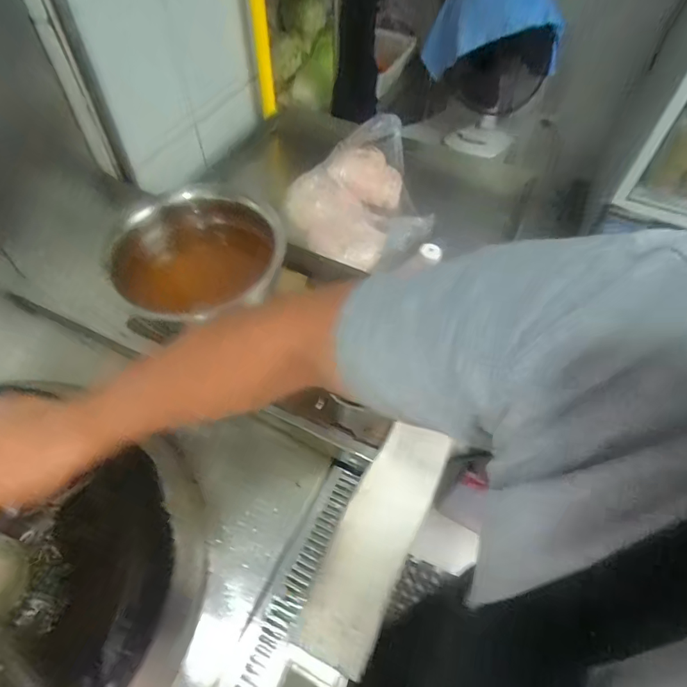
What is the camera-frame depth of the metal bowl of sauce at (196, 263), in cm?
81.1
